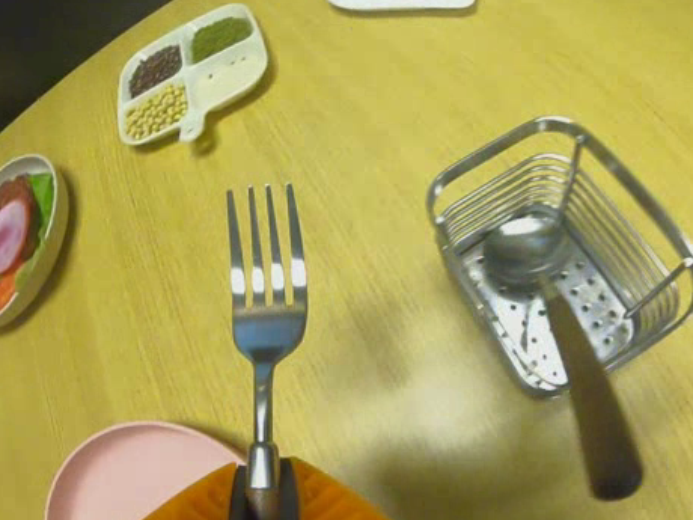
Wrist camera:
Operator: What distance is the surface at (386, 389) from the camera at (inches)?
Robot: approx. 10.0 in
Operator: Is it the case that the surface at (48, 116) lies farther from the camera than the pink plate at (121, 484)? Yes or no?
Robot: yes
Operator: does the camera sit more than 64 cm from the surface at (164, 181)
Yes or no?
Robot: no
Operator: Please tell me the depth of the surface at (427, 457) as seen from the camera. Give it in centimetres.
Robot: approx. 23.3 cm
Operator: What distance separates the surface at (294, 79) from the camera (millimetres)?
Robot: approx. 373 mm
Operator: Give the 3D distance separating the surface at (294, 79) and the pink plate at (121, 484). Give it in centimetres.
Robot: approx. 36.7 cm
